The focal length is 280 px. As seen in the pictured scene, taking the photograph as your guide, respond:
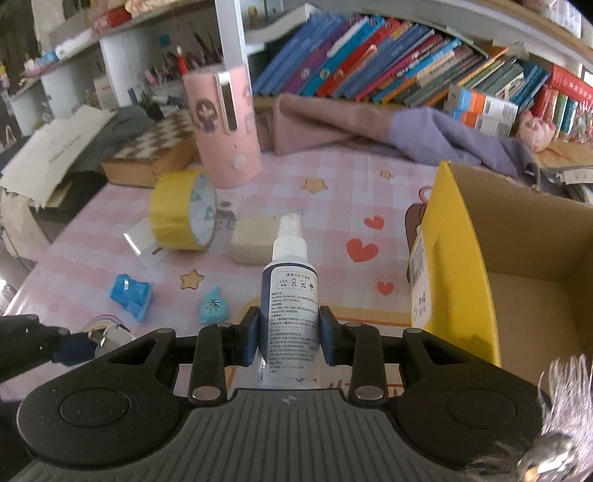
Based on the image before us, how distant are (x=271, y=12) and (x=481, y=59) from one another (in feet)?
1.71

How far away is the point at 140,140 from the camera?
434 mm

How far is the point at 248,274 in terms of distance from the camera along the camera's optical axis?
0.27 m

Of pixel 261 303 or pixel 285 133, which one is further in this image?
pixel 285 133

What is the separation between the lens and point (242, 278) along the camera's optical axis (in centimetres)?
26.8

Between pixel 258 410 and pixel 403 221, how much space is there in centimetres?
30.2

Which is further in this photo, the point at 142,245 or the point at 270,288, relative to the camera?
the point at 142,245

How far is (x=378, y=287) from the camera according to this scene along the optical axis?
0.819 feet

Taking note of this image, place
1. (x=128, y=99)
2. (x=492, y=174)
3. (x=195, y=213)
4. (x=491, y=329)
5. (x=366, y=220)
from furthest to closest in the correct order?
(x=128, y=99), (x=366, y=220), (x=195, y=213), (x=492, y=174), (x=491, y=329)

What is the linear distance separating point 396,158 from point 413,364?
16.07 inches

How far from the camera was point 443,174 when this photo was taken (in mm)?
177

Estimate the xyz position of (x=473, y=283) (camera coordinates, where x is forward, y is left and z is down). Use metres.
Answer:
(0.117, -0.094, 0.018)

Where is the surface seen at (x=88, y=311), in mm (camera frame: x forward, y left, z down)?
(247, 223, 72)

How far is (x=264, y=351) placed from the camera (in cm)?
11.6

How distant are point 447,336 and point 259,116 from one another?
1.520 feet

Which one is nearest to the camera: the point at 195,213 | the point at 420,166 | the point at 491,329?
the point at 491,329

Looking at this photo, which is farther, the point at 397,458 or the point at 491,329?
the point at 491,329

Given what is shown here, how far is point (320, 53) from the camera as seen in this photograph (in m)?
0.45

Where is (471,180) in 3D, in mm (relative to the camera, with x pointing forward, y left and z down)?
(182, -148, -54)

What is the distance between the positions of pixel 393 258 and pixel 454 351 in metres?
0.21

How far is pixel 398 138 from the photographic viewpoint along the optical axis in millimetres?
380

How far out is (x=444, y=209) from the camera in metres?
0.17

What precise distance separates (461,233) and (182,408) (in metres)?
0.16
